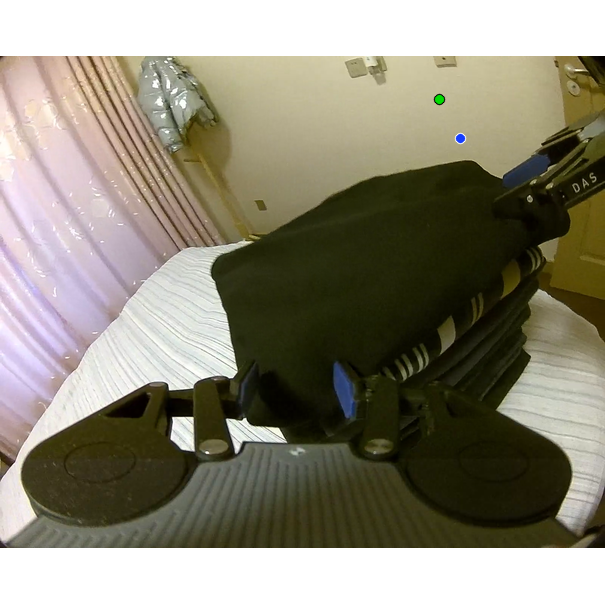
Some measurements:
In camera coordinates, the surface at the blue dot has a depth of 895 millimetres.
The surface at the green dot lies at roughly 821 millimetres from the camera.
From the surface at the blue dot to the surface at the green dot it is 185 millimetres.
